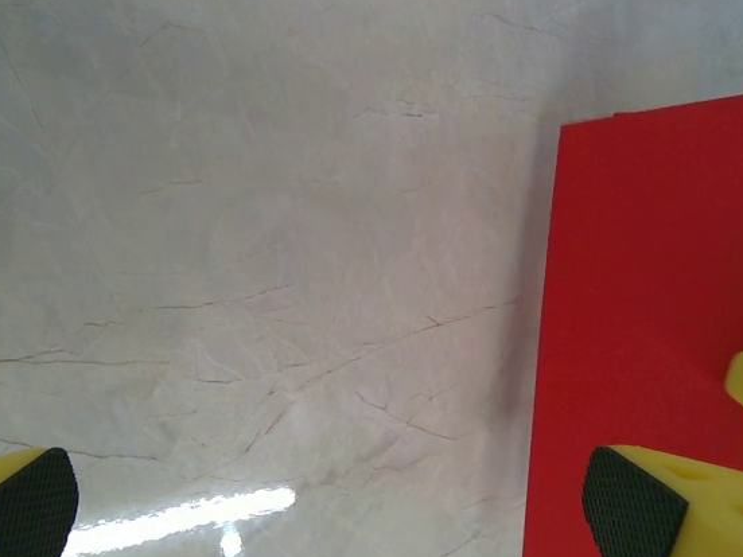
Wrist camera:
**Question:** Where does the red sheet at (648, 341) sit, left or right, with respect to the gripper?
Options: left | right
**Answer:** right

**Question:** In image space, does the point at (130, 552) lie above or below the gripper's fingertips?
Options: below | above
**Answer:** below

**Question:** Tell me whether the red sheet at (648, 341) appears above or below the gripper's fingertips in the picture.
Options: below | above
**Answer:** above

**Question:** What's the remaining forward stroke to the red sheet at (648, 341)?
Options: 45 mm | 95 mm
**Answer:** 95 mm

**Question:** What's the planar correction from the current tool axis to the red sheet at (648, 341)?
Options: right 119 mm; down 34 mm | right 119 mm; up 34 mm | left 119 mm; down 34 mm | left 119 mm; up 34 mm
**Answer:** right 119 mm; down 34 mm

